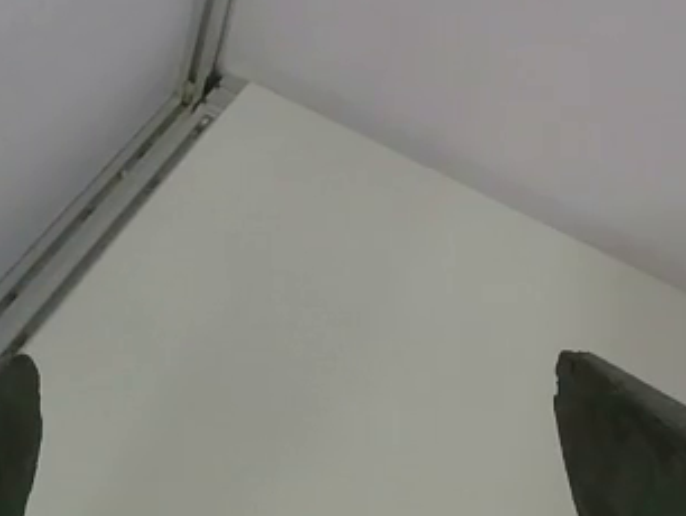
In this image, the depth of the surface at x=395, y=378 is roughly 67 cm.
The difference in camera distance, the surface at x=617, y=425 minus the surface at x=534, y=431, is -55 cm.
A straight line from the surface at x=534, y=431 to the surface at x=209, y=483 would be 26 cm long.
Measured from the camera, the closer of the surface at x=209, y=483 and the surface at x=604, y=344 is the surface at x=209, y=483.
